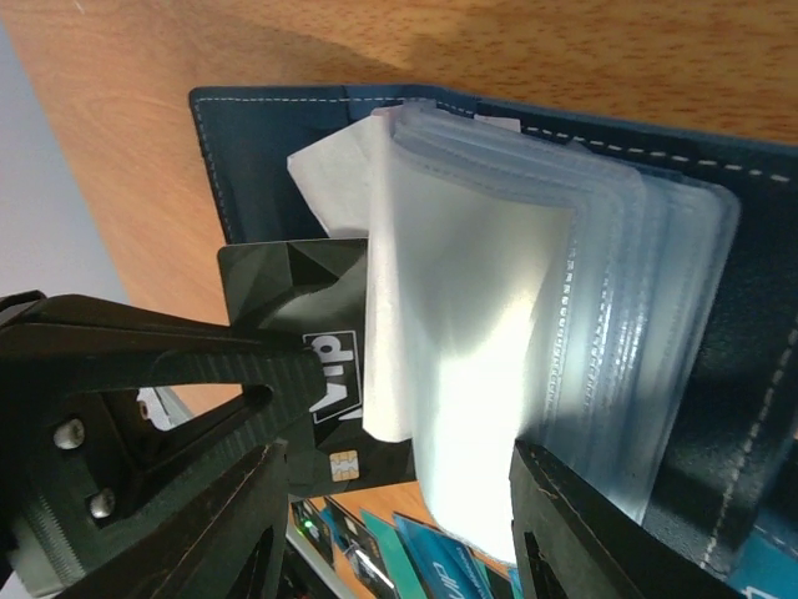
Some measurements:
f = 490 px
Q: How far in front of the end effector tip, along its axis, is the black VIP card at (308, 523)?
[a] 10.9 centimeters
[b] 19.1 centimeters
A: b
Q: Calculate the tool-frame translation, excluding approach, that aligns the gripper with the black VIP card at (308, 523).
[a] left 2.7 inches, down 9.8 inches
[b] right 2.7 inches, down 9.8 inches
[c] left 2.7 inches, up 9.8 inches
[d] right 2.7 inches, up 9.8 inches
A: a
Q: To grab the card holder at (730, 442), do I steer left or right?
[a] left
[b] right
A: b
